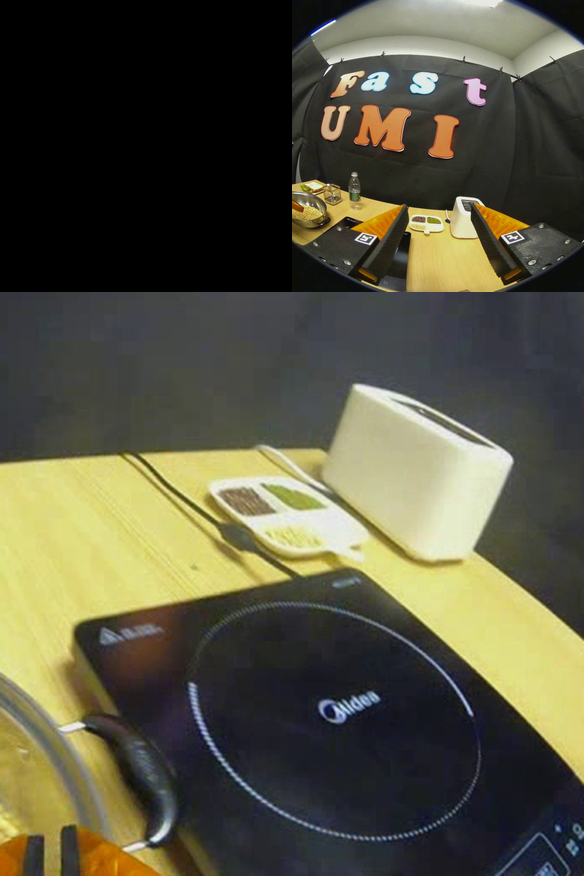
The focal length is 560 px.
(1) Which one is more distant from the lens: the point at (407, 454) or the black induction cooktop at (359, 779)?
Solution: the point at (407, 454)
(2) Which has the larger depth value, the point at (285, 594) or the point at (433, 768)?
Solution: the point at (285, 594)
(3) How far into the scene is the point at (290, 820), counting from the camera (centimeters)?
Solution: approximately 22.5 centimeters
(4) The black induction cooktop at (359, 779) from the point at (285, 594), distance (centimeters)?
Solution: approximately 15.5 centimeters
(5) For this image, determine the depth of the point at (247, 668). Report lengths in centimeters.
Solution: approximately 29.7 centimeters
